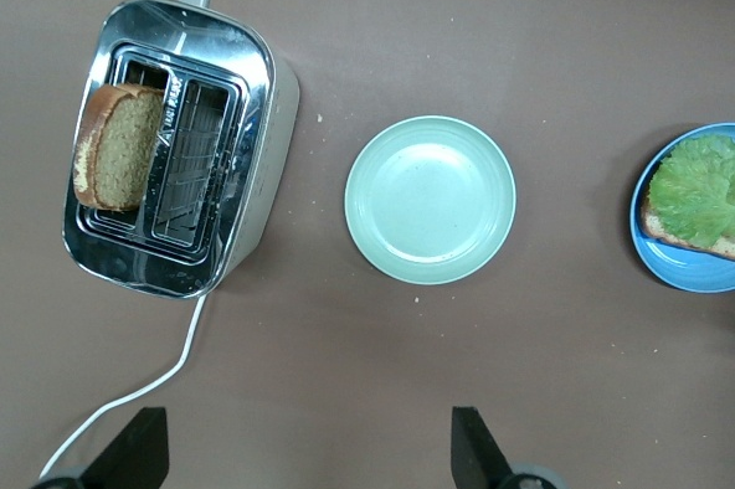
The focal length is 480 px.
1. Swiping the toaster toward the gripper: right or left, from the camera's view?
right
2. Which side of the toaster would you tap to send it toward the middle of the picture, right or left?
left
